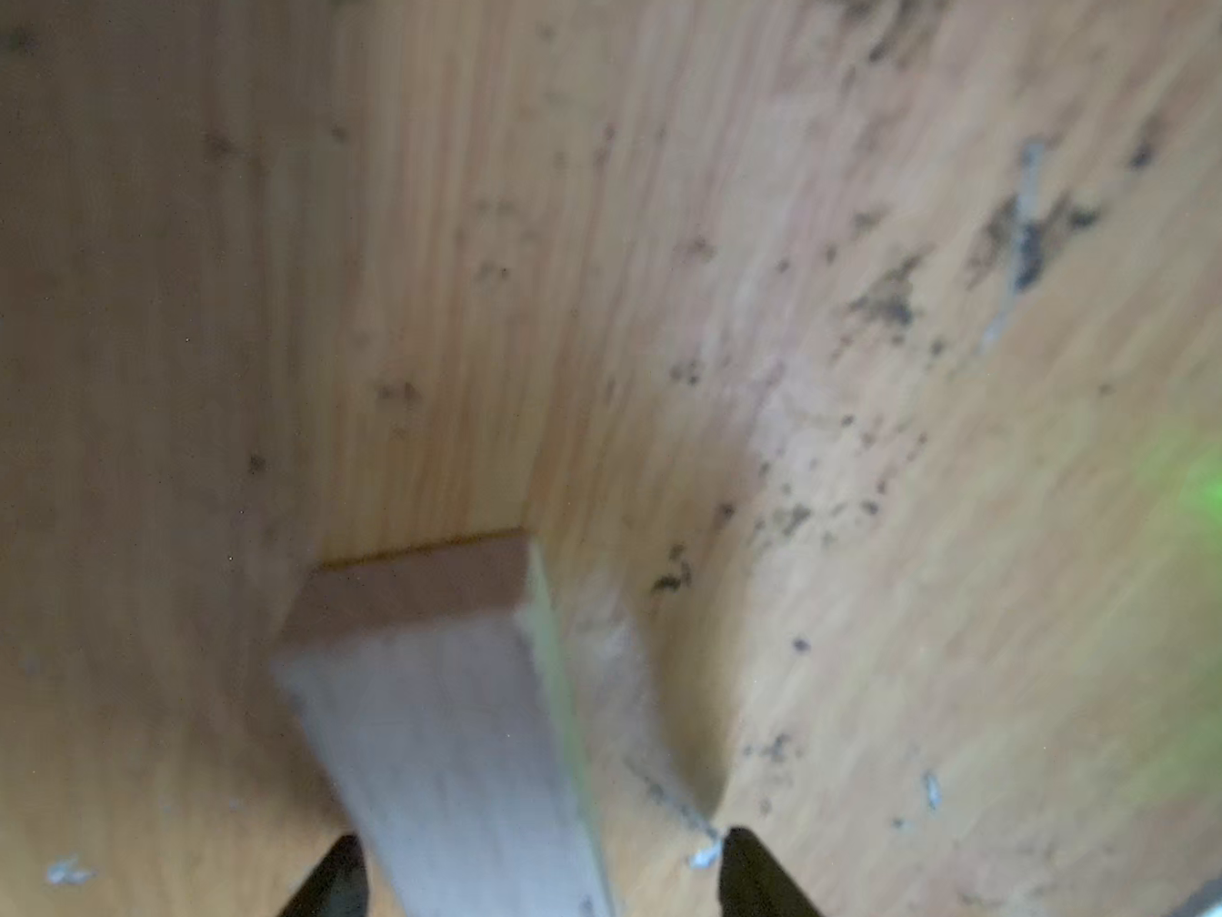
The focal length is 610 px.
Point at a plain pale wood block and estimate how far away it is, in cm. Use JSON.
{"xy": [420, 656], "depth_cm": 6.6}
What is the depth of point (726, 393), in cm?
6.5
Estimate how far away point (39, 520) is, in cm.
7.1
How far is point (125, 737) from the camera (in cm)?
8.9
